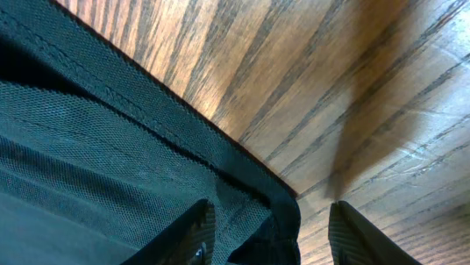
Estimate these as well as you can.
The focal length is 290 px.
Aiming the tool tip at the dark fabric at [110, 156] without moving forward requires 2.3 inches left and 0.5 inches up.
